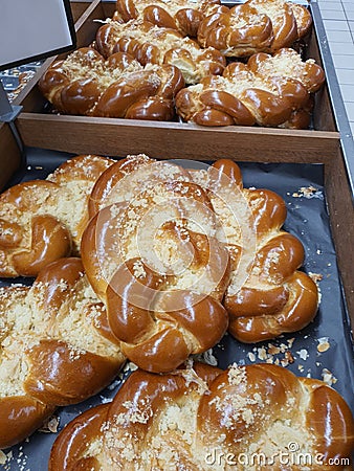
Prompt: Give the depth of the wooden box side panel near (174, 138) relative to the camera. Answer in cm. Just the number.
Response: 106.1

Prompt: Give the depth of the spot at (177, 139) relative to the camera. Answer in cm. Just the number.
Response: 106.2

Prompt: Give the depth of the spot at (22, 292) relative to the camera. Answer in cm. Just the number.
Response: 89.8

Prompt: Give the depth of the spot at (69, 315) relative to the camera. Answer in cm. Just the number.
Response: 86.5

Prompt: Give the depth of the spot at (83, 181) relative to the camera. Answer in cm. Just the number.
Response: 100.5

